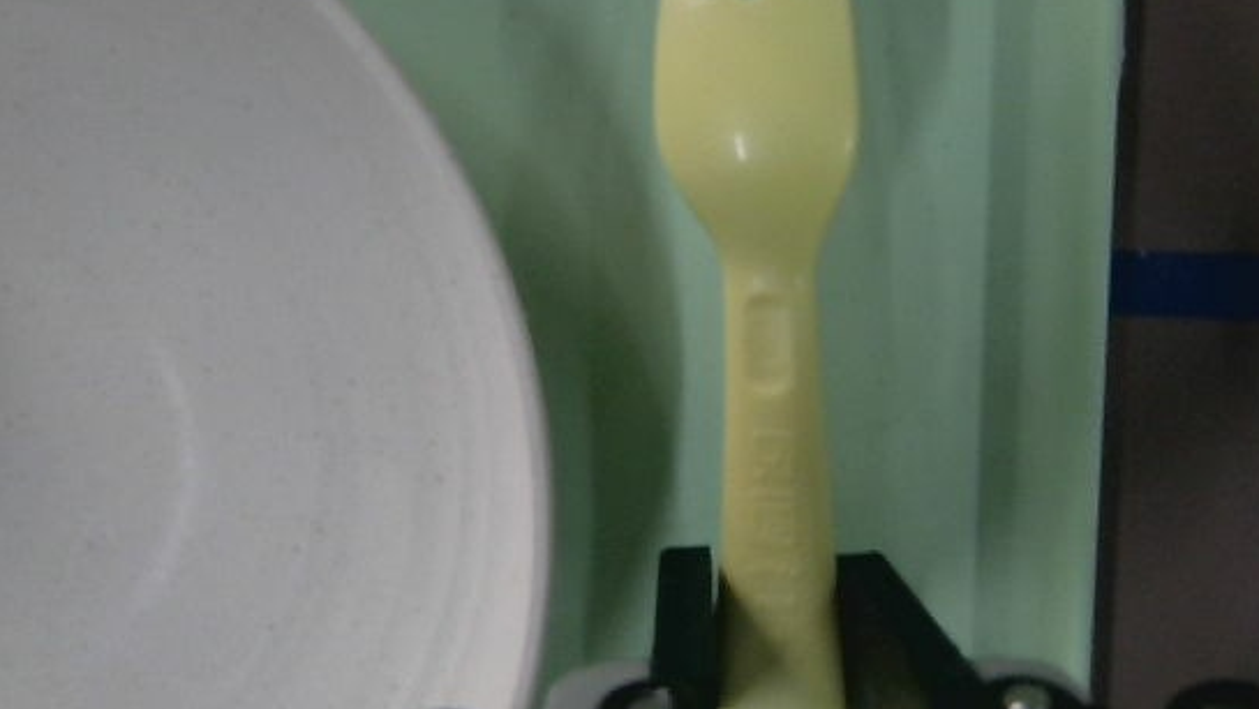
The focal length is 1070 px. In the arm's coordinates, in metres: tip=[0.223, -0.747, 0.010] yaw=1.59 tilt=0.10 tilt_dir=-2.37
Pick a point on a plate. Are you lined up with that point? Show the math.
Plate: at (252, 481)
Where the gripper would land: (782, 618)
Gap right in the picture: about -0.082 m
Gap up in the picture: about 0.022 m
Picture right, in the arm's axes = (cos(yaw), sin(yaw)) = (cos(1.59), sin(1.59)) = (-0.019, 1.000)
Picture up, in the arm's axes = (-sin(yaw), cos(yaw)) = (-1.000, -0.019)
Move = gap right * picture right + gap up * picture up = -0.082 * (-0.019, 1.000) + 0.022 * (-1.000, -0.019) = (-0.020, -0.082) m
Target = tip + move = (0.223, -0.747) + (-0.020, -0.082) = (0.203, -0.829) m
Distance to move = sqrt((-0.020)^2 + (-0.082)^2) = 0.084 m
Lined up (within 0.02 m)? 0.084 >= 0.02, so no
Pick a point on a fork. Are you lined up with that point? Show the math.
Fork: at (756, 68)
Where the gripper would land: (782, 618)
Gap right in the picture: about -0.001 m
Gap up in the picture: about 0.082 m
Picture right, in the arm's axes = (cos(yaw), sin(yaw)) = (cos(1.59), sin(1.59)) = (-0.019, 1.000)
Picture up, in the arm's axes = (-sin(yaw), cos(yaw)) = (-1.000, -0.019)
Move = gap right * picture right + gap up * picture up = -0.001 * (-0.019, 1.000) + 0.082 * (-1.000, -0.019) = (-0.082, -0.003) m
Target = tip + move = (0.223, -0.747) + (-0.082, -0.003) = (0.141, -0.750) m
Distance to move = sqrt((-0.082)^2 + (-0.003)^2) = 0.082 m
Lined up (within 0.02 m)? 0.082 >= 0.02, so no
